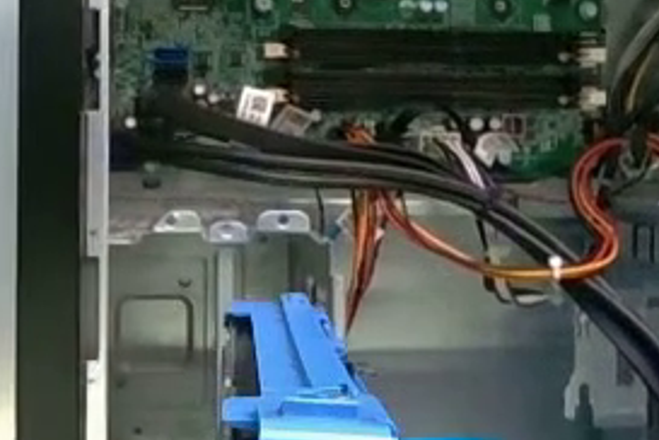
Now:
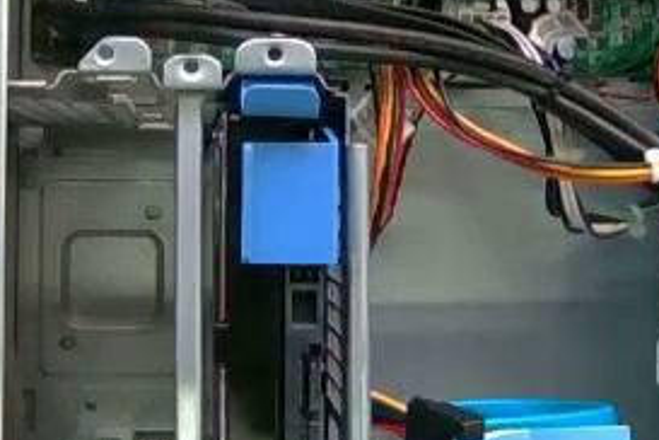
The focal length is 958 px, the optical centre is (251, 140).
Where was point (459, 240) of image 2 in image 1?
[422, 300]
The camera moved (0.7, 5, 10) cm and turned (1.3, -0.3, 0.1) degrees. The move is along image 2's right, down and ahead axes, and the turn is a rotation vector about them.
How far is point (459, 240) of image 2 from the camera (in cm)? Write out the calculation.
In image 1: (422, 300)
Lens distortion: small
With the camera's turn undone = (422, 300) rotated by (-1.3, 0.3, -0.1) degrees = (428, 322)
Disparity in y = 322 − 240 = 82 px
Pixels from centre = 322 − 140 = 182 px
Depth = (focal length × move down − pixels from centre × move ahead) / disparity = (958 × 5 − 182 × 10) / 82 = (4790 − 1820) / 82 = 2970 / 82 = 36.2 cm
